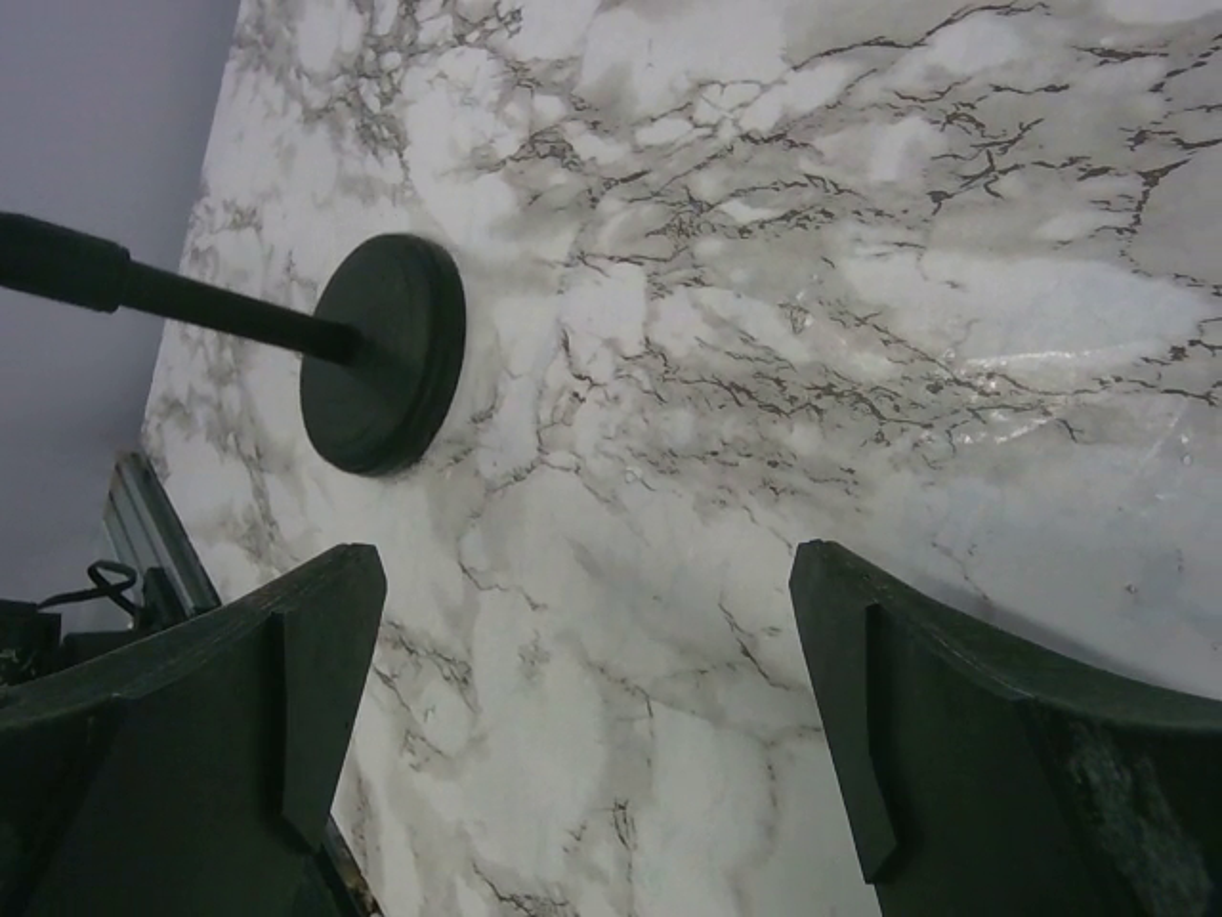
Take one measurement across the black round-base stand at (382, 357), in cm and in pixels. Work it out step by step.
Real size: about 10.6 cm
Edge pixels: (354, 473), (413, 238)
Size in pixels = sqrt((413 - 354)^2 + (473 - 238)^2) = 242 px
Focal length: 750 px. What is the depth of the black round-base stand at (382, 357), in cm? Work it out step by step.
Distance = focal length * real size / size in pixels = 750 * 10.6 / 242 = 32.9 cm
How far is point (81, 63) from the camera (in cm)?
57.7
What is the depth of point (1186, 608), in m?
0.131
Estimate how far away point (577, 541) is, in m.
0.245
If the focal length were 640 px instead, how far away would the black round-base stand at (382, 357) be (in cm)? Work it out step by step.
Distance = focal length * real size / size in pixels = 640 * 10.6 / 242 = 28.0 cm
